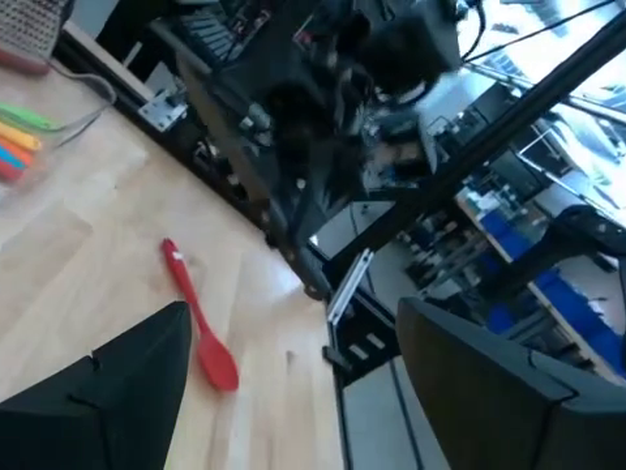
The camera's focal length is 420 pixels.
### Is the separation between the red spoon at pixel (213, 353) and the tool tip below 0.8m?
yes

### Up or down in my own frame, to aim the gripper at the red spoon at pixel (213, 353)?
down

